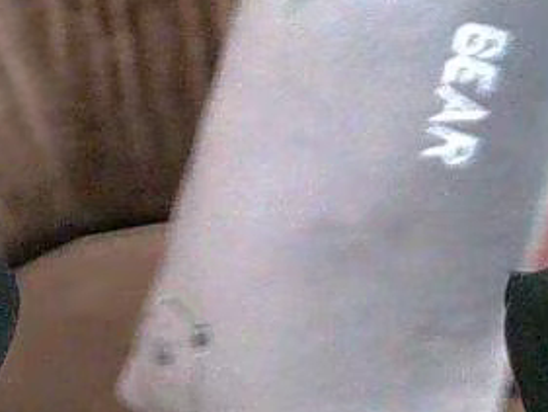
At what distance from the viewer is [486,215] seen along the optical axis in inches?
16.23

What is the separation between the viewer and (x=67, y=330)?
0.66 m

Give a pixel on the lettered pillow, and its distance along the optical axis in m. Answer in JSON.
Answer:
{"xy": [416, 229], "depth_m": 0.419}

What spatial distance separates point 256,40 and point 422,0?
10.7cm

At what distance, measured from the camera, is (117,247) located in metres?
0.76

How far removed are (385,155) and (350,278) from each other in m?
0.07

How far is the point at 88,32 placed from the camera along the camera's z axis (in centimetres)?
69.0

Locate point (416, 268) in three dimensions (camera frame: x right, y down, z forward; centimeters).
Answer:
(7.4, 3.3, 42.2)

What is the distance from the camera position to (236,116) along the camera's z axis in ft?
1.59

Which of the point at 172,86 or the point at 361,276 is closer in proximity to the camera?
the point at 361,276

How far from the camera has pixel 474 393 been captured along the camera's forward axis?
0.42 metres

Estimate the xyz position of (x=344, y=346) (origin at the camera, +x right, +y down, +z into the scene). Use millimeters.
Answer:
(39, 78, 442)

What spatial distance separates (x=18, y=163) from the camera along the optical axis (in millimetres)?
689

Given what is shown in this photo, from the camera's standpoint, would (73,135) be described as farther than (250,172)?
Yes

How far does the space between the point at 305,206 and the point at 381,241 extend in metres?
0.05

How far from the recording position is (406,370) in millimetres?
432

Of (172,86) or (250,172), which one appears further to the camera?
(172,86)

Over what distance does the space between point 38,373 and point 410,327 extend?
1.077 ft
